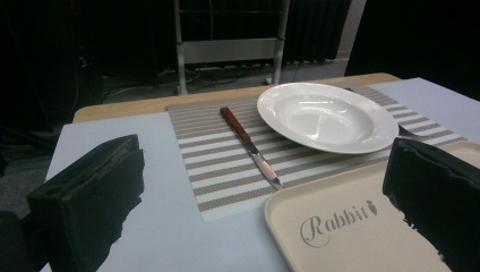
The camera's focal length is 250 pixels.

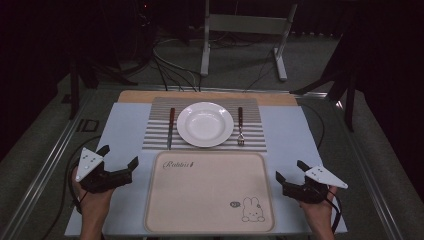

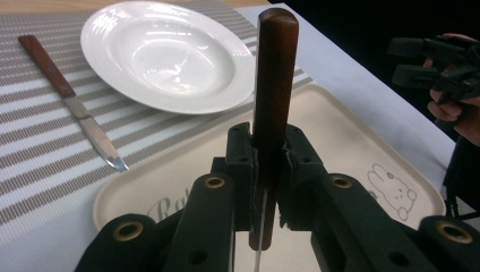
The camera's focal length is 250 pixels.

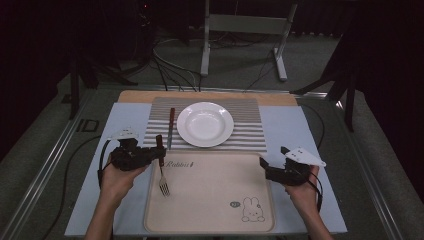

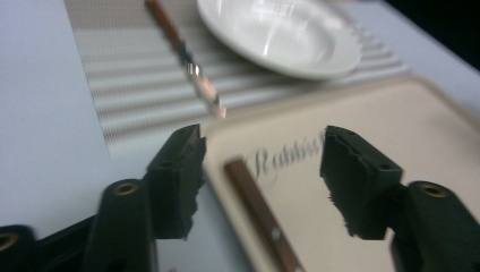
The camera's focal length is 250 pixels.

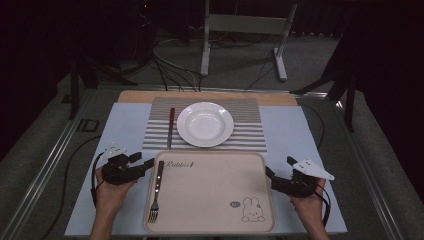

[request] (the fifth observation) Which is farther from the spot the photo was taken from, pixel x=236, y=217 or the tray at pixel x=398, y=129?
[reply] tray at pixel x=398, y=129
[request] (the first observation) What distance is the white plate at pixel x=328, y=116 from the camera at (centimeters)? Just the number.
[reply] 42.9
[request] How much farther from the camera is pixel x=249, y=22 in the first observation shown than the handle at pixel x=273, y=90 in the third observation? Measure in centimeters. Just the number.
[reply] 202.7
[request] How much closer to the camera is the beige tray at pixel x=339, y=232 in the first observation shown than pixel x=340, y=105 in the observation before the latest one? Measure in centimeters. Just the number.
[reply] 3.7
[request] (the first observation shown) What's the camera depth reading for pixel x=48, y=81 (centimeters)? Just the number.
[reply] 116.1
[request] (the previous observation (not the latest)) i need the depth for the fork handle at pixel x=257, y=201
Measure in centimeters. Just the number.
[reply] 18.0
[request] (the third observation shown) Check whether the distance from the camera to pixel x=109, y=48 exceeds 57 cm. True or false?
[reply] false
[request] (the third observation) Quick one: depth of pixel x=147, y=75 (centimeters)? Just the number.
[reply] 30.1
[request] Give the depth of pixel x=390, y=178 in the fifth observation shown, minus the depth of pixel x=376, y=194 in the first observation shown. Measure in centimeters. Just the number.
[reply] -21.9
